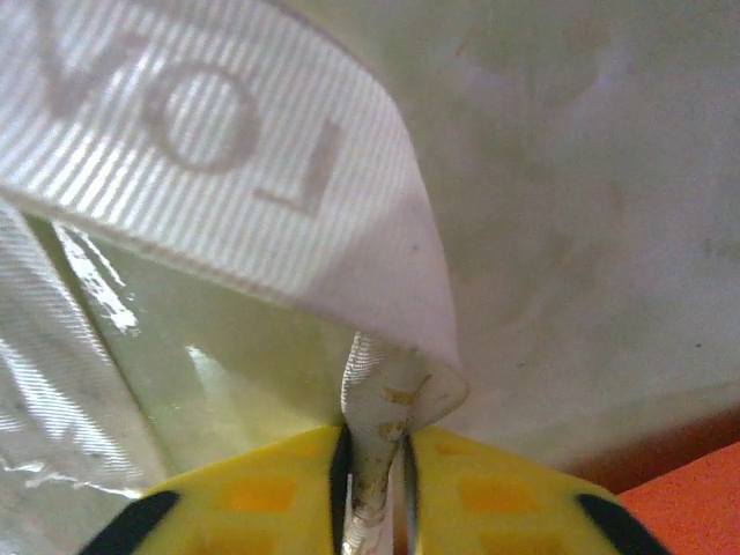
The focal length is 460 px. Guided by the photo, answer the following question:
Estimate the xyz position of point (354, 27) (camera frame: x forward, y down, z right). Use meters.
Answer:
(0.047, -0.026, -0.002)

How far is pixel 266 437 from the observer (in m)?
0.087

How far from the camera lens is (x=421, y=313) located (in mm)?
69

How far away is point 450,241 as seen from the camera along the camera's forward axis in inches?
2.59

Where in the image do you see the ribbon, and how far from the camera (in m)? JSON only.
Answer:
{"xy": [221, 162], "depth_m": 0.051}

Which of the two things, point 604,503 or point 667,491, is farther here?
point 667,491

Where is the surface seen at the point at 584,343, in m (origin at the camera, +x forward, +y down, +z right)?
(0.085, 0.013, 0.041)

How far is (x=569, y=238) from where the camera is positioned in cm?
6.9

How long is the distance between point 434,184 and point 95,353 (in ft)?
0.182

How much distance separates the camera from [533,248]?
6.9cm

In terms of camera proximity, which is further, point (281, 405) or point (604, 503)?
point (281, 405)

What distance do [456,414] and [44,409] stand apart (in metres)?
0.073

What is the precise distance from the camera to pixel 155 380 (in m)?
0.073

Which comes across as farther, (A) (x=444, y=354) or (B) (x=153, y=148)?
(A) (x=444, y=354)

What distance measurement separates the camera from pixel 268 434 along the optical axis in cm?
8.6

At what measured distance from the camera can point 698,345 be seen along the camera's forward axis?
0.092 m

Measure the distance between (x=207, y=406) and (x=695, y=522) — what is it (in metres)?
0.116

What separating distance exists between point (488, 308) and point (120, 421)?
0.066 m
